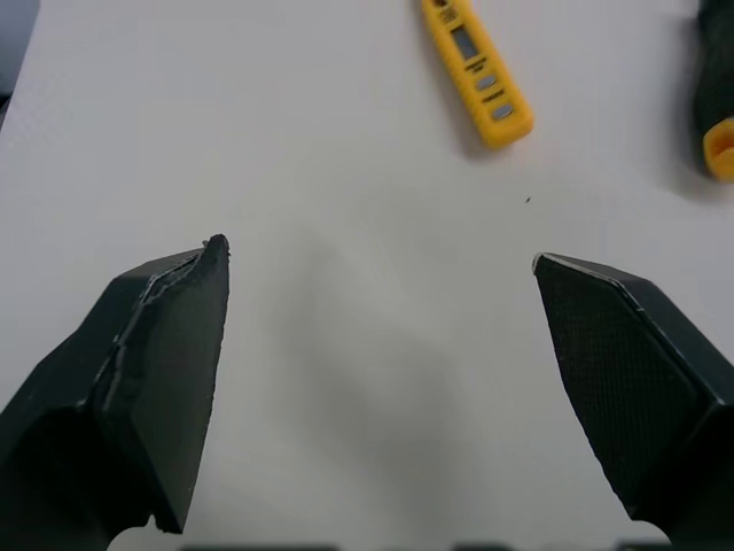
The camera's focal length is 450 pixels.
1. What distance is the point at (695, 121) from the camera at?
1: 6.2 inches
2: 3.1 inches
1: 6.2 inches
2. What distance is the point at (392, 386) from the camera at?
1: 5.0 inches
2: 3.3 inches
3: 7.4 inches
1: 5.0 inches
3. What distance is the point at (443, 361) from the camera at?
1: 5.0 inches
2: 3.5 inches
1: 5.0 inches
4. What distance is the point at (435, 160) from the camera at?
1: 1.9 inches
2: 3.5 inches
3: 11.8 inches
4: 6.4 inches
4: 6.4 inches
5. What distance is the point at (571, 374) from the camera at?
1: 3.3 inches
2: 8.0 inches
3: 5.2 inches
1: 3.3 inches
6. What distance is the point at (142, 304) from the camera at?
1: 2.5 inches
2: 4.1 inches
1: 2.5 inches
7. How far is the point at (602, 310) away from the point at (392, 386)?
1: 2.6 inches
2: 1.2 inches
1: 2.6 inches
